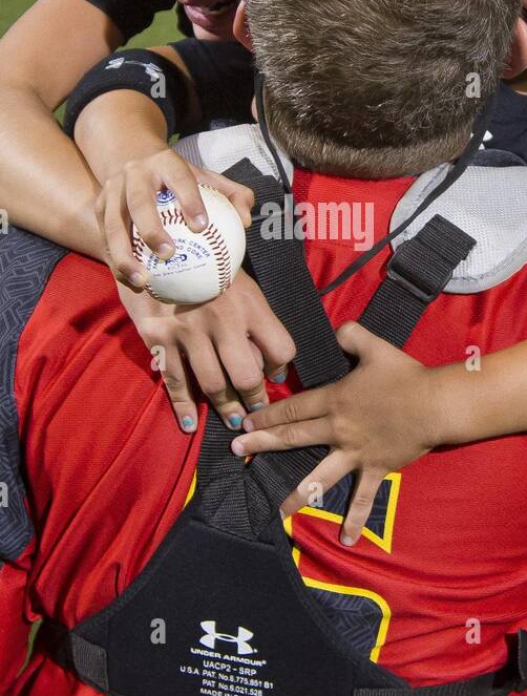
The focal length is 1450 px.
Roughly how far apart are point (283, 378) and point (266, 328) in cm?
8

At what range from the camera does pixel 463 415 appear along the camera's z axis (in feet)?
4.75

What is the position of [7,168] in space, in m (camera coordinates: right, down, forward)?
(-0.34, -0.24, 1.93)

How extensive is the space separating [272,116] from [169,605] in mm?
518

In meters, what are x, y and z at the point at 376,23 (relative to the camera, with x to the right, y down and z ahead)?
(0.11, -0.31, 1.36)

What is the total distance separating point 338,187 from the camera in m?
1.48

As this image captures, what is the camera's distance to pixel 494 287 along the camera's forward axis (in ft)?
4.92

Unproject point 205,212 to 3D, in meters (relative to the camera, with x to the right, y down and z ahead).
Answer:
(-0.06, -0.13, 1.40)

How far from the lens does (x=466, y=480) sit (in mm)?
1513

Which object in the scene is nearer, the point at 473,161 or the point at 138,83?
the point at 473,161

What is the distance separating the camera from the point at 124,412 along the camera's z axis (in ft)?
4.91

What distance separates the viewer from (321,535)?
4.93 ft

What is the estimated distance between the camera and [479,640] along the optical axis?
5.19 ft

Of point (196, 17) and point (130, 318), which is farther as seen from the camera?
point (196, 17)

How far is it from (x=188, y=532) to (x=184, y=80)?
78cm

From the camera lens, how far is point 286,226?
4.76ft

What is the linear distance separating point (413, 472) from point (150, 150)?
0.50 metres

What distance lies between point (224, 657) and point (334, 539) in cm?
17

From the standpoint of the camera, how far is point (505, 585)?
1563 mm

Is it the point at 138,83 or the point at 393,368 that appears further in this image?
the point at 138,83

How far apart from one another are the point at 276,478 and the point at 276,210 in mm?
270
